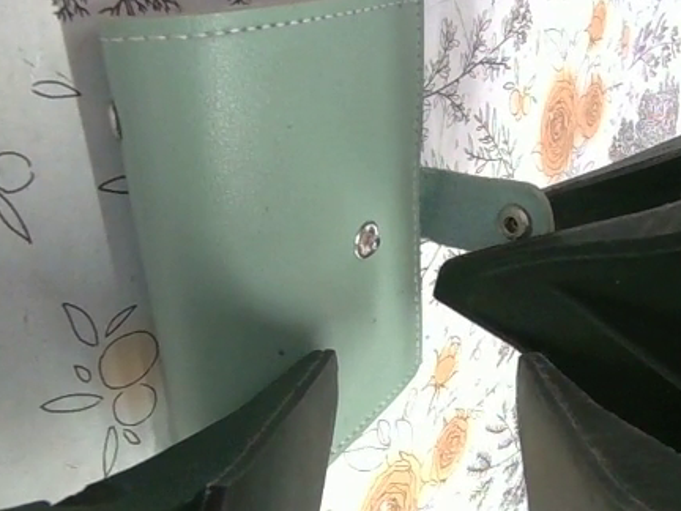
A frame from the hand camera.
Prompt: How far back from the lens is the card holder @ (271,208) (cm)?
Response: ~12.9 cm.

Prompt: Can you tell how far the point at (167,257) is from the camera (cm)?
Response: ~12.5 cm.

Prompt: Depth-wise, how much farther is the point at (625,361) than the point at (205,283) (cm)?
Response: ~3.4 cm.

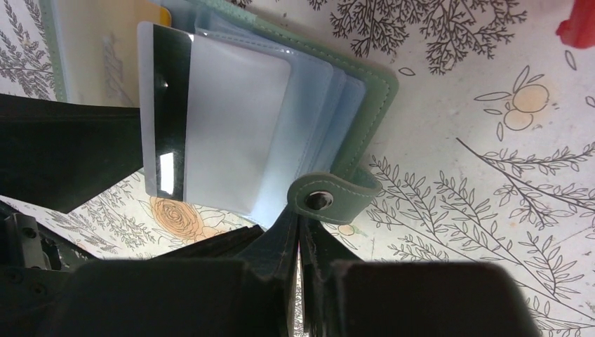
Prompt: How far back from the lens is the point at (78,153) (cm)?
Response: ~12.3 cm.

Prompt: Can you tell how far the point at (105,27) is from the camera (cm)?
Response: ~12.8 cm.

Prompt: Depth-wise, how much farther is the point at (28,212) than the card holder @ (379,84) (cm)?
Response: ~15.3 cm.

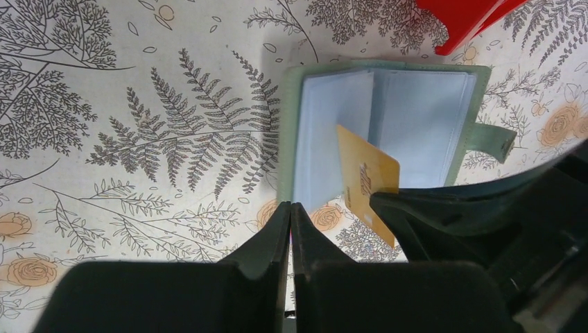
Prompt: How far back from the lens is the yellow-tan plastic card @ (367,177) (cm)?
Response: ~19.2 cm.

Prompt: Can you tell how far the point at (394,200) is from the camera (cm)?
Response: ~17.0 cm.

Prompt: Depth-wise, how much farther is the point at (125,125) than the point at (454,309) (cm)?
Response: ~14.6 cm.

